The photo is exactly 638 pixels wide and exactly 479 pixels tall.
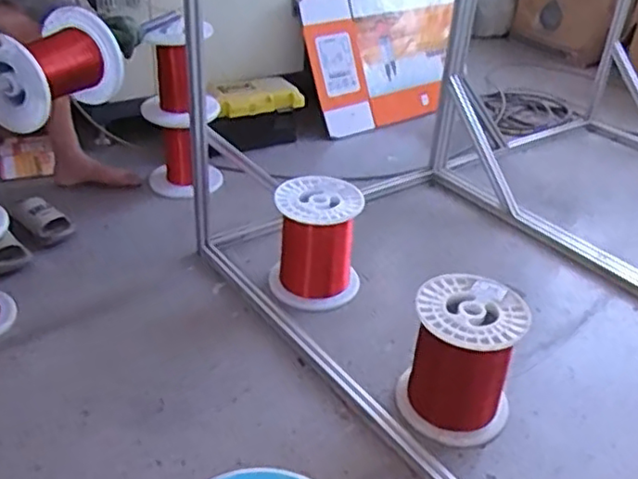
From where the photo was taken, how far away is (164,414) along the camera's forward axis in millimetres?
1173

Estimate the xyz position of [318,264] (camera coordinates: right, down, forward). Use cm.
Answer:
(-0.1, 5.3, 142.0)

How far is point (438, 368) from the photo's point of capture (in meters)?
1.147

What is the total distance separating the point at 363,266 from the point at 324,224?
0.944 feet

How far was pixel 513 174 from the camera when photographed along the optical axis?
2028 mm

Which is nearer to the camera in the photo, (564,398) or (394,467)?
(394,467)

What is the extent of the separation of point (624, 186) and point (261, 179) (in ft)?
3.752

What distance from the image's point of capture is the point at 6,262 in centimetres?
152.0

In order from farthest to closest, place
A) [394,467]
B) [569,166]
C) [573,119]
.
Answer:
[573,119], [569,166], [394,467]

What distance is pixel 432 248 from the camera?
5.641 feet

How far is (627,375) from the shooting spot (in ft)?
4.416

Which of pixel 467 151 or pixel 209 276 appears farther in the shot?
pixel 467 151

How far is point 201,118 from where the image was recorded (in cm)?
148.6

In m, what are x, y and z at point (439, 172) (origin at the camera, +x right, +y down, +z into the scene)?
(0.367, -0.206, 1.996)

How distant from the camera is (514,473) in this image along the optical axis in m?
1.140

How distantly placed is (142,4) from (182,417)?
4.289 feet

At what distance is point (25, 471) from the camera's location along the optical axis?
1081mm

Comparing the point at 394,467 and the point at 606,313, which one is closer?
the point at 394,467

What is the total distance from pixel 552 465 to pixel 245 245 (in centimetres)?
85.8

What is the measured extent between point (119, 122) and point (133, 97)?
0.125 metres

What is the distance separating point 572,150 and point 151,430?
5.727ft

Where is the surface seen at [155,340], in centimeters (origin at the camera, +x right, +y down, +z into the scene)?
(-33.2, 20.4, 132.2)

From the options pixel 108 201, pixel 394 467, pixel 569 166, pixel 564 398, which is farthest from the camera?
pixel 569 166
